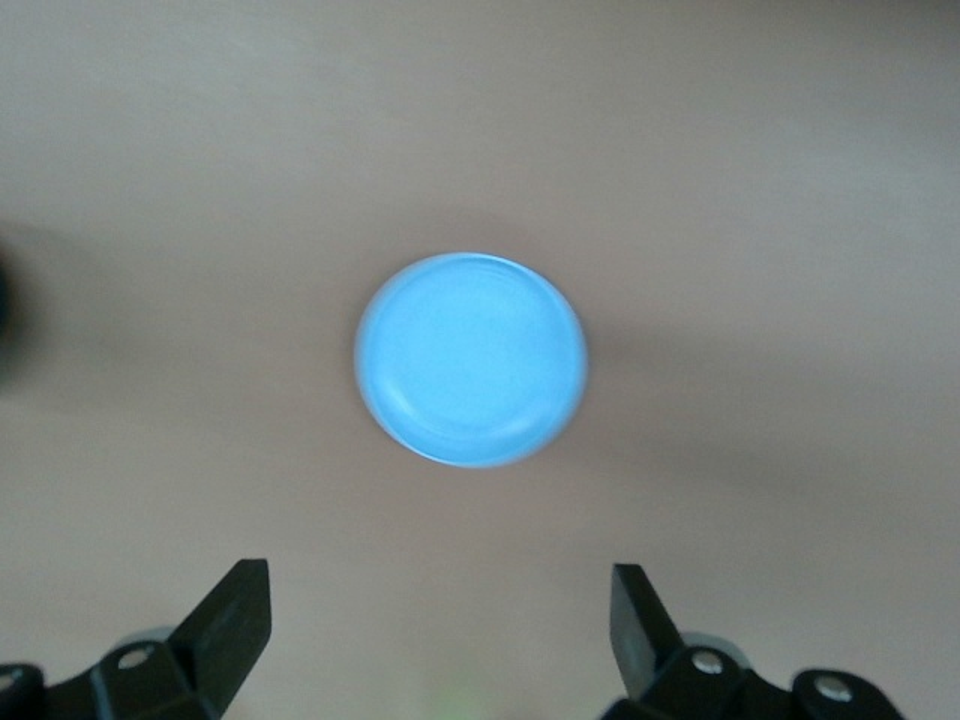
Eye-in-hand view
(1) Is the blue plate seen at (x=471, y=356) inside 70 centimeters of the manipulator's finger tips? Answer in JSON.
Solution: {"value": true}
